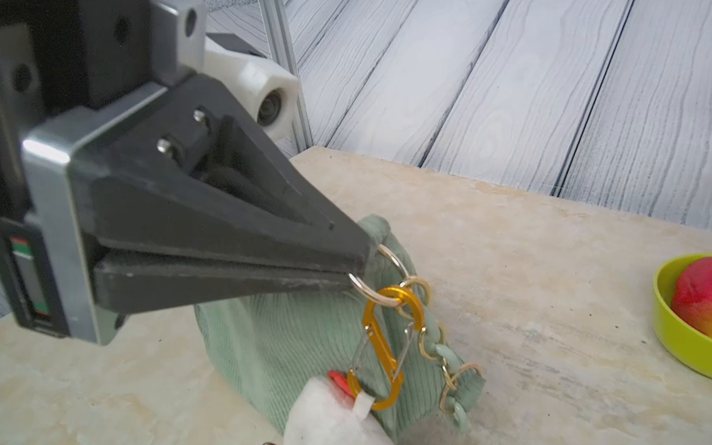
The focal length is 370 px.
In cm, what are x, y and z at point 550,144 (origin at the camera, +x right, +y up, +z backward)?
(26.1, 9.5, -49.1)

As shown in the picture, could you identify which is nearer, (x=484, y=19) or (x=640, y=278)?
(x=640, y=278)

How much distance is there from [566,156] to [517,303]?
9.46 inches

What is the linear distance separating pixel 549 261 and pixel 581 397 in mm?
158

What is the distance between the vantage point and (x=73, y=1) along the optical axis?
0.279 ft

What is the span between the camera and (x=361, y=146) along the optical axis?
27.20 inches

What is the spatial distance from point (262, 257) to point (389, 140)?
565mm

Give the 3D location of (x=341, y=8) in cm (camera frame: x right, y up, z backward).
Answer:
(-2.0, 30.6, -62.2)

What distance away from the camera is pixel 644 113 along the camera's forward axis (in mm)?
419

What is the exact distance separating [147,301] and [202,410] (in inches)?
9.49

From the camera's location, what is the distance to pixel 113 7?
0.317ft

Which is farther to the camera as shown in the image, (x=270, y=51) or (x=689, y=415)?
(x=270, y=51)

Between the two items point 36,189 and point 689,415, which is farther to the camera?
point 689,415

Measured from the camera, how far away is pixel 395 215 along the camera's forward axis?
1.644ft

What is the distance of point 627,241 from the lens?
392 millimetres

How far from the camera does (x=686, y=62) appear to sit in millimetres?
388

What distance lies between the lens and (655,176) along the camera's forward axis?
0.428 metres

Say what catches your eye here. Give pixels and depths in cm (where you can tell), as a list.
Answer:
- table [599, 435]: 23.3 cm
- bag [279, 342]
